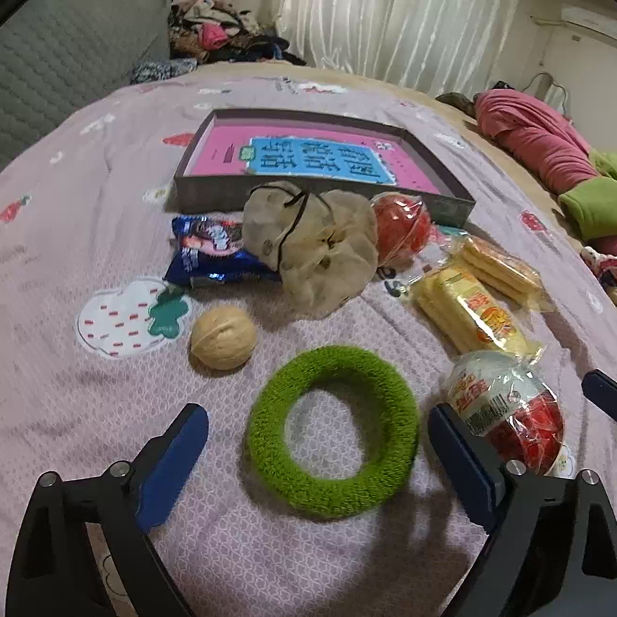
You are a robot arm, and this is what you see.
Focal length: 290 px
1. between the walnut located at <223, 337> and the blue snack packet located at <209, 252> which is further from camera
The blue snack packet.
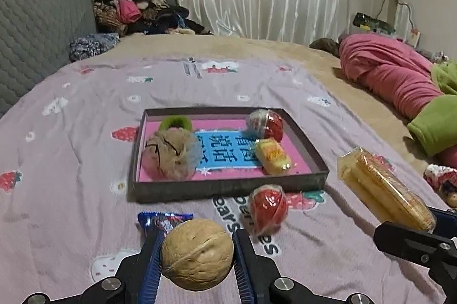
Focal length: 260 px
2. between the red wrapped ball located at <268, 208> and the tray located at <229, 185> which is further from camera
The tray.
